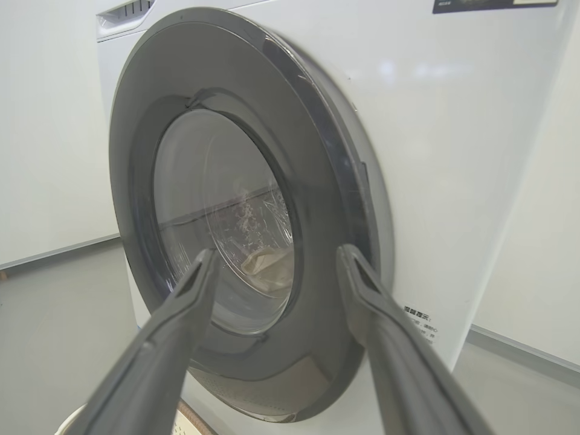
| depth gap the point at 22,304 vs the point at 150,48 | 615 millimetres. |
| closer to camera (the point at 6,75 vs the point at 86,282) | The point at 6,75. |
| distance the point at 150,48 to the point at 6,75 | 954 millimetres. |
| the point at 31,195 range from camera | 1026 millimetres. |
